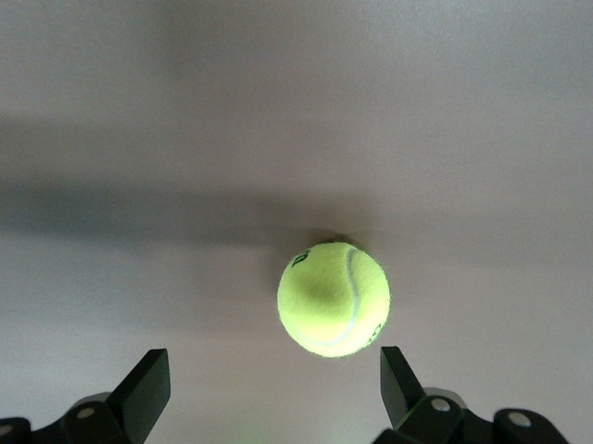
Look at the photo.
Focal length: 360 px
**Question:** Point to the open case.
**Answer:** I don't see the open case anywhere in the frame.

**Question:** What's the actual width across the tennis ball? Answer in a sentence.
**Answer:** To grasp the tennis ball, the gripper must open about 6.3 cm.

